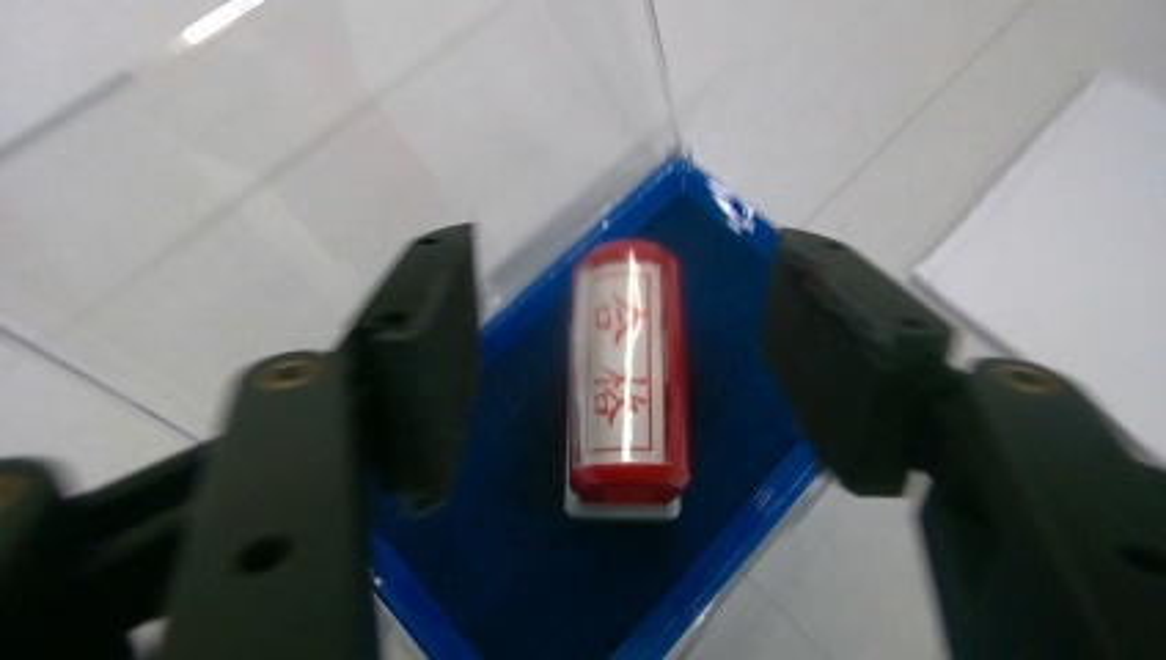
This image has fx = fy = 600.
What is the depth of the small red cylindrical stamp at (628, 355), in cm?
12.5
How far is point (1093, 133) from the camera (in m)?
0.184
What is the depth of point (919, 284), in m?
0.168
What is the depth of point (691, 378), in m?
0.147
